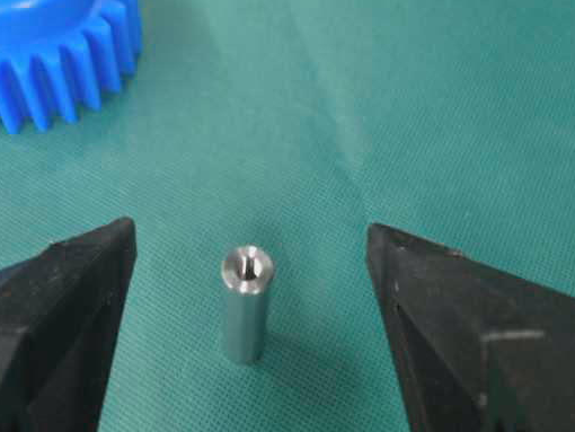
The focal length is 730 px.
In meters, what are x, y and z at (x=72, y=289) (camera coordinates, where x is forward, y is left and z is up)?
(0.111, 0.033, -0.011)

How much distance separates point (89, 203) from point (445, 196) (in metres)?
0.112

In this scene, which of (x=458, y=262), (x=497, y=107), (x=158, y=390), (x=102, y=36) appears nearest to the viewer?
(x=458, y=262)

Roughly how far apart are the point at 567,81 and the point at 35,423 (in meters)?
0.221

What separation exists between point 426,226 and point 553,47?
0.307 ft

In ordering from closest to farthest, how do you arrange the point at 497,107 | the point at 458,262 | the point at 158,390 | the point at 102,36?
the point at 458,262 → the point at 158,390 → the point at 102,36 → the point at 497,107

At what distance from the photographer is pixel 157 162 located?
234 millimetres

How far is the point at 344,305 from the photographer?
0.213m

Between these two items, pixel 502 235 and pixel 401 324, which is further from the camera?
pixel 502 235

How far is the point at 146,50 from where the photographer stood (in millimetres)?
257

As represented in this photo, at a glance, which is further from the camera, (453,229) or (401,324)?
(453,229)

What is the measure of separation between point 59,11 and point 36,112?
3.3 centimetres

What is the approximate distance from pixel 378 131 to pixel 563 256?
2.76 inches

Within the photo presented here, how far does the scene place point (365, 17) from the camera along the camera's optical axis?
10.73 inches

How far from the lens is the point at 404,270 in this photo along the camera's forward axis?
0.137m

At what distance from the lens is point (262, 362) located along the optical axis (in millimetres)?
203

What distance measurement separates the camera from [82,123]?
0.785ft

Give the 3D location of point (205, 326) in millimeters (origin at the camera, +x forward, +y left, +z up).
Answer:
(207, 23, -31)

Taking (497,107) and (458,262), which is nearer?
(458,262)

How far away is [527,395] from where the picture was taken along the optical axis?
89 millimetres

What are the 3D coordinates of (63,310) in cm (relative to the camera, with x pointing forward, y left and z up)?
(10.8, 3.3, -1.4)

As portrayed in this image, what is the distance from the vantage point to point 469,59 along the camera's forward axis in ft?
0.871

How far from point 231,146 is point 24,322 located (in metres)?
0.148
